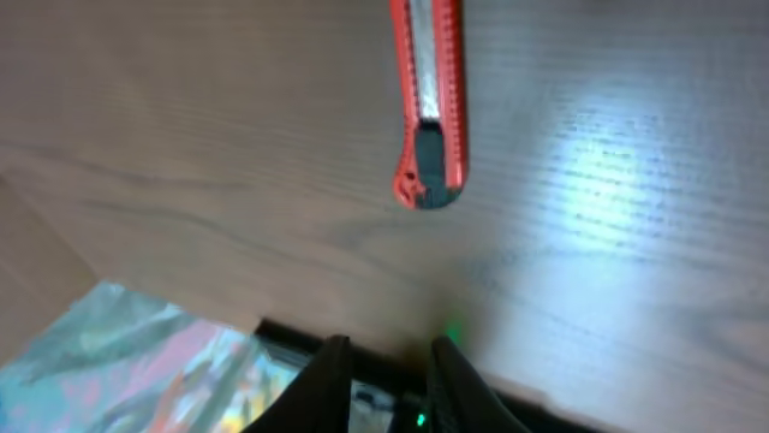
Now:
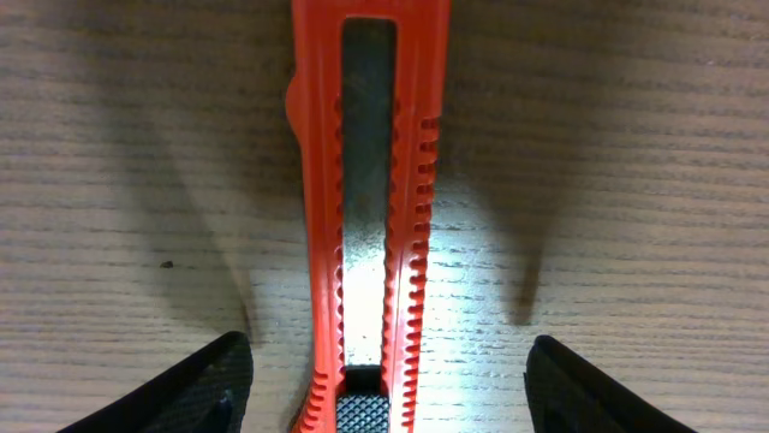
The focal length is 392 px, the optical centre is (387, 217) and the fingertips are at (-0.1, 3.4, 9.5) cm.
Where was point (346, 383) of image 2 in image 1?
[420, 125]
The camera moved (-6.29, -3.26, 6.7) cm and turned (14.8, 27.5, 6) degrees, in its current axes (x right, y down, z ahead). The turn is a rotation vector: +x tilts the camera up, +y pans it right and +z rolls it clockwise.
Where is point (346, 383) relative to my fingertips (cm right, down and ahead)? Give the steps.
Match in image 1: (420, 125)
Lens distortion: small
With the camera's turn undone = (420, 125) rotated by (-14.8, -27.5, -6) degrees = (219, 234)
Parallax in y = 234 - 383 = -149 px
Pixels from centre = 234 - 217 = 17 px
Depth = (focal length * move down - pixels from centre * move ahead) / parallax = (392 * (-3.26) - 17 * 6.7) / (-149) = (-1277.92 - 113.9) / (-149) = -1391.82 / (-149) = 9.3 cm
Right of the camera = (x - centre x) * depth / focal length = (346 - 387) * 9.3 / 392 = -1.0 cm
Down from the camera = (y - centre y) * depth / focal length = (383 - 217) * 9.3 / 392 = 3.9 cm
From the fingertips = (right, down, depth) - fingertips = (-1.0, 3.9, 9.3) - (-0.1, 3.4, 9.5) = (-0.9, 0.5, -0.2) cm
Would the fingertips close on that exact spot? yes
